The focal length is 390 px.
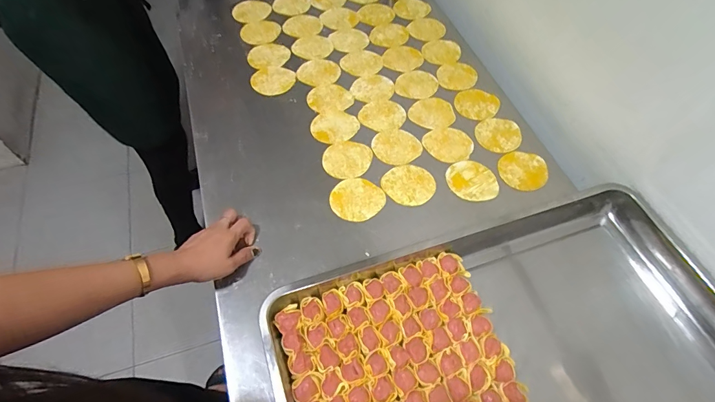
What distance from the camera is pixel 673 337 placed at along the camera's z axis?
55.0 cm

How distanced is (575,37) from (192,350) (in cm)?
133.6

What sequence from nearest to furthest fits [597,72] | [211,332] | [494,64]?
[597,72]
[494,64]
[211,332]

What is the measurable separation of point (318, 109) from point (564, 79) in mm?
483

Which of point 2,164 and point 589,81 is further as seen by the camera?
point 2,164

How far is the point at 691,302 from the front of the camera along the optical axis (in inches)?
21.86

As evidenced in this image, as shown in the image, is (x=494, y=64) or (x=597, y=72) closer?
(x=597, y=72)

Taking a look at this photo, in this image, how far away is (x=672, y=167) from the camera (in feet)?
1.86

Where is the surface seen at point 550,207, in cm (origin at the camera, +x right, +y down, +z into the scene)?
(28.8, 0.9, 58.4)

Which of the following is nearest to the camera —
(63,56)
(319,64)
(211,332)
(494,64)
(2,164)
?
(319,64)

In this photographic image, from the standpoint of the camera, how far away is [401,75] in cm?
79.8

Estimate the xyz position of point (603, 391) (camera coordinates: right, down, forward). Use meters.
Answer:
(0.325, 0.253, 0.518)

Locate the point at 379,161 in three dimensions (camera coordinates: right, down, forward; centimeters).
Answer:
(3.8, -6.9, 68.5)

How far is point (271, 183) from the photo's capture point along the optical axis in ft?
2.15

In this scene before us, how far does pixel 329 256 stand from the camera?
0.59 metres

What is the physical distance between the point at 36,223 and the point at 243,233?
5.042 feet

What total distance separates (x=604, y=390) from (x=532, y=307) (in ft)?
0.43

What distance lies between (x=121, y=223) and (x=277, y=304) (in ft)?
4.71

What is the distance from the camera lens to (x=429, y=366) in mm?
484

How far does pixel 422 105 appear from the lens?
0.76m

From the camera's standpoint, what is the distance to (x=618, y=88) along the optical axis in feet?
2.20

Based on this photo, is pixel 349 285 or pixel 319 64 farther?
pixel 319 64

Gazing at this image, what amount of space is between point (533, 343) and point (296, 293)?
1.084 ft
